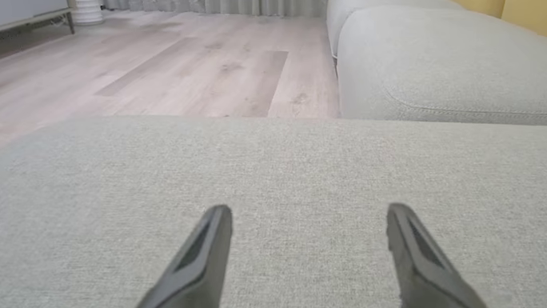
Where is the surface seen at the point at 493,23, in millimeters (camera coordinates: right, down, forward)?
(640, -381, 1113)

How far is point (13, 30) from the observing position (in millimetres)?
2690

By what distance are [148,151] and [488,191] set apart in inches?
11.12

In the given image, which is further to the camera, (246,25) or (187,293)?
(246,25)

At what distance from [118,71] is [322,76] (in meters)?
0.965

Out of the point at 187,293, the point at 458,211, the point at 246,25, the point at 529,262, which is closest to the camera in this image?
the point at 187,293

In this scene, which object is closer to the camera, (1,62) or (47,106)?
(47,106)

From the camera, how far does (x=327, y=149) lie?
346mm

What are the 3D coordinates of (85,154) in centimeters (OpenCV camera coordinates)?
(-16.5, 0.1, 36.2)

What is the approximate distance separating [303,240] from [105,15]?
146.16 inches

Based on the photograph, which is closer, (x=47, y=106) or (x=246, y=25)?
(x=47, y=106)

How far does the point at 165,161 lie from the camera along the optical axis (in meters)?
0.338

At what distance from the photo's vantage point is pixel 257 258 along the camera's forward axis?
22.3 cm

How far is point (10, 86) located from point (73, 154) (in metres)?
1.698

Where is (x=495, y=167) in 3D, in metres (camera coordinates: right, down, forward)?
(0.180, 0.011, 0.303)

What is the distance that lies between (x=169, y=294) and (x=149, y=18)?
3.604 m

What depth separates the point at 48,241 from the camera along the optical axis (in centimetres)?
24.9

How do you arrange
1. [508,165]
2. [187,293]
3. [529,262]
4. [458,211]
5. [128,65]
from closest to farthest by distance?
1. [187,293]
2. [529,262]
3. [458,211]
4. [508,165]
5. [128,65]

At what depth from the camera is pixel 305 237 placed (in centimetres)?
23.7

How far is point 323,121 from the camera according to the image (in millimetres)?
430

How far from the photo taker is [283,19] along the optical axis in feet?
11.014

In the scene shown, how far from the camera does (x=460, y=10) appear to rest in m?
1.300

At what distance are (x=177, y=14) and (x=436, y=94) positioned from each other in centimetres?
332.0
